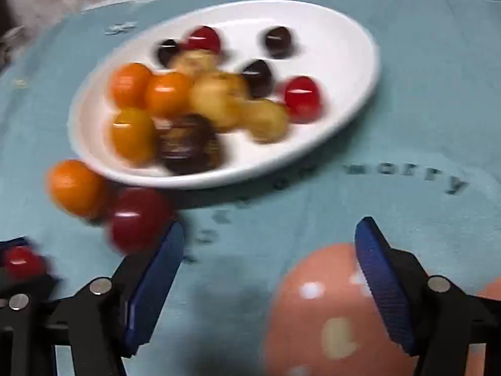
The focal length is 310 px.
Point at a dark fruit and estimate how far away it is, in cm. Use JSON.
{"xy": [276, 37], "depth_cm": 26.5}
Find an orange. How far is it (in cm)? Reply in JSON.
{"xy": [77, 188], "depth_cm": 16.3}
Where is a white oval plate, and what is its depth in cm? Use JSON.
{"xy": [335, 51], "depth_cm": 25.5}
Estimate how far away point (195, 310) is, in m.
0.132
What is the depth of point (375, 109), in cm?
21.2
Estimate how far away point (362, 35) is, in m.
0.236
